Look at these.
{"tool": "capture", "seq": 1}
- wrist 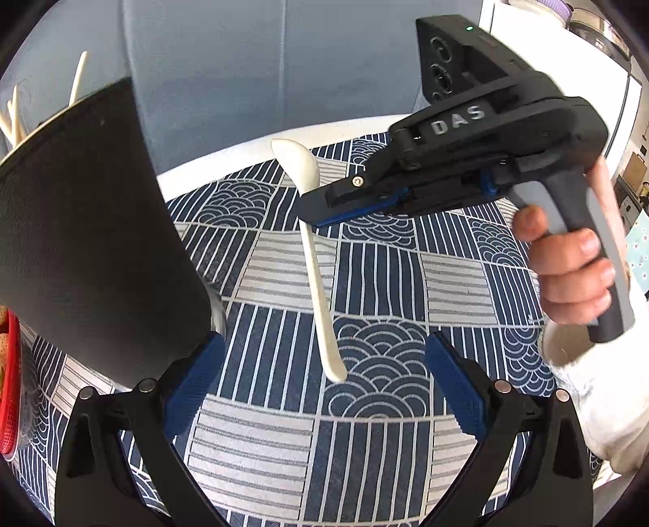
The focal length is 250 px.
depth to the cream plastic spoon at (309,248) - 149mm
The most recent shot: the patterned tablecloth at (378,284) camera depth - 196mm
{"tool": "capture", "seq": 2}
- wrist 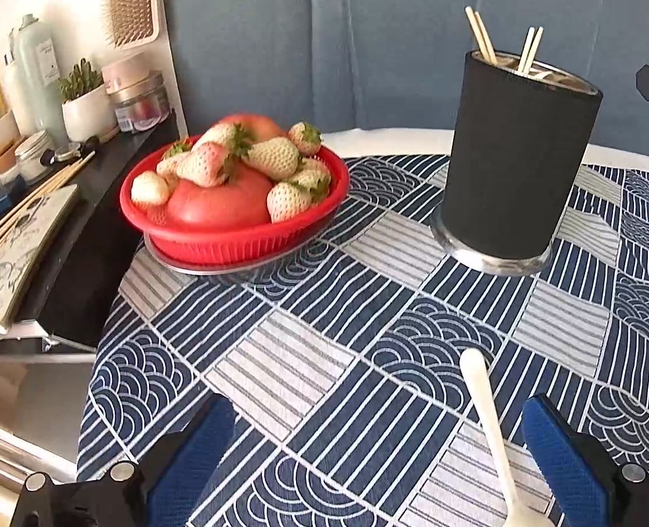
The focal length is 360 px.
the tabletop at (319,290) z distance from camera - 266mm
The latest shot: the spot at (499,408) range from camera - 184mm
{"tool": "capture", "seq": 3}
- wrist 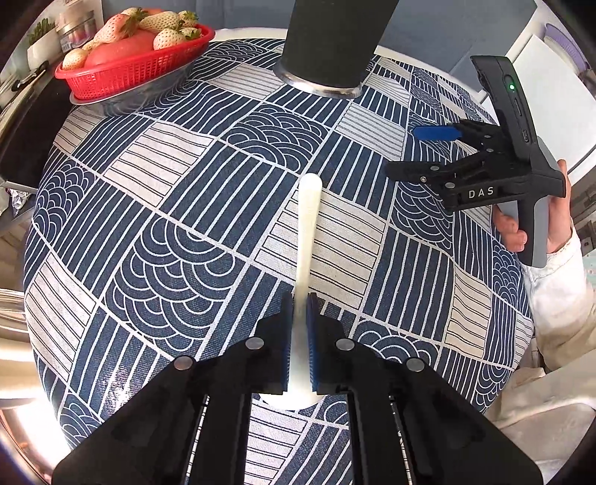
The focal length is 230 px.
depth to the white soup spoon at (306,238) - 146mm
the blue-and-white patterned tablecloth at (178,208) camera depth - 137mm
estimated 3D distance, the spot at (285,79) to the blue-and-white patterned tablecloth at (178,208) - 195mm
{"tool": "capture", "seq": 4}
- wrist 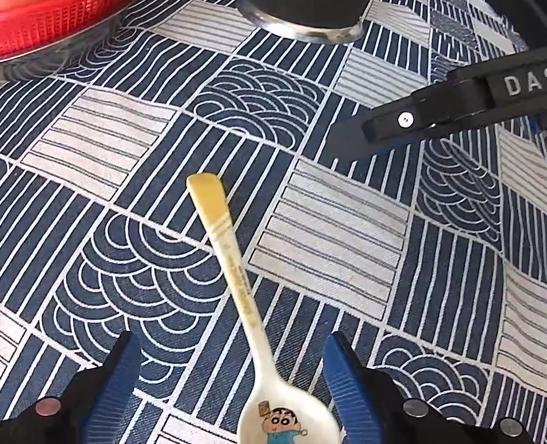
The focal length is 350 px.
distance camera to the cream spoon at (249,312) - 151mm
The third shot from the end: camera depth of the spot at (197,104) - 428mm
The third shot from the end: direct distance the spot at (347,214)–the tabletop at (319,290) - 97mm
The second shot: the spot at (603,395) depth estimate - 177mm
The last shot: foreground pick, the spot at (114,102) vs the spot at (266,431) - the spot at (266,431)
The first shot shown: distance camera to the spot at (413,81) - 408mm
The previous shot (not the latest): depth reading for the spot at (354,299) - 139mm
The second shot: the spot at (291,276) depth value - 279mm
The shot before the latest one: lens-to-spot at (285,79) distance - 217mm
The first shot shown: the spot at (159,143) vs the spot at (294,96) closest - the spot at (159,143)
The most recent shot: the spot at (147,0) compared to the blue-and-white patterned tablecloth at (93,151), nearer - the blue-and-white patterned tablecloth at (93,151)
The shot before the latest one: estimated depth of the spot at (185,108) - 173mm
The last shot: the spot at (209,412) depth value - 130mm
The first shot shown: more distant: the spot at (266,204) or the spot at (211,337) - the spot at (266,204)
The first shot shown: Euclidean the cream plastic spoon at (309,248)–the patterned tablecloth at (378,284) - 75mm
